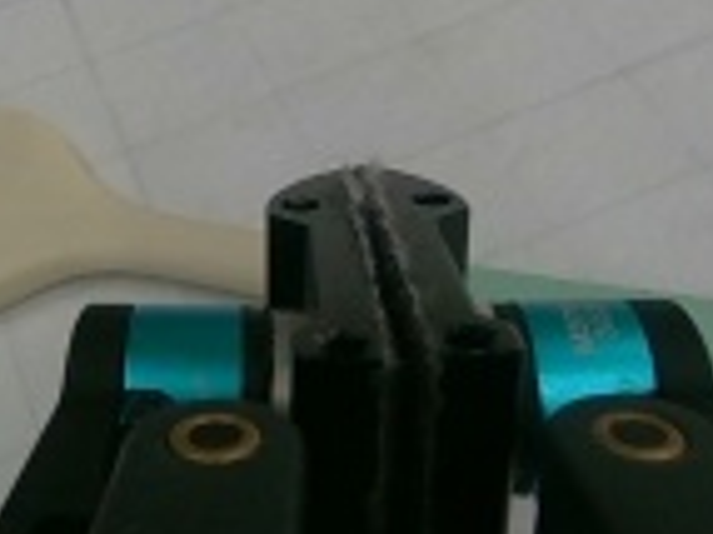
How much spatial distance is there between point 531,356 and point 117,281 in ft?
0.263

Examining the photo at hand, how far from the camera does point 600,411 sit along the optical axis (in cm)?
7.0

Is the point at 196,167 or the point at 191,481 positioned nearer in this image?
the point at 191,481

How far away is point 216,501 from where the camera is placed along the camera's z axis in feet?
0.200

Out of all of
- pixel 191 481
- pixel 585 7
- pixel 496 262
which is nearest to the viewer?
pixel 191 481

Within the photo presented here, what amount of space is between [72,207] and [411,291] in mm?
83

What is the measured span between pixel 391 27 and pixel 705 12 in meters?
0.046

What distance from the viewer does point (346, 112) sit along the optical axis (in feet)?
0.520

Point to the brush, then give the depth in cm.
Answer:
[12,237], 14.6 cm

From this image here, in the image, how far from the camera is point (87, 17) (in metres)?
0.171

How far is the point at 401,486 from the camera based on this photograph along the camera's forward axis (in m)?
0.078

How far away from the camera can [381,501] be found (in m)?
0.077

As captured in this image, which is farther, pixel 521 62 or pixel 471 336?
pixel 521 62

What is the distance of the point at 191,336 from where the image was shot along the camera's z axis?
7.9 cm

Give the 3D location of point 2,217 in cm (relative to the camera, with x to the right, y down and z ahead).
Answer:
(-5.0, -0.7, 14.7)

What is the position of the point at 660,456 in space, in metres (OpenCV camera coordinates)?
(0.018, 0.011, 0.067)

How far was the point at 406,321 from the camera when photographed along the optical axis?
0.078 meters
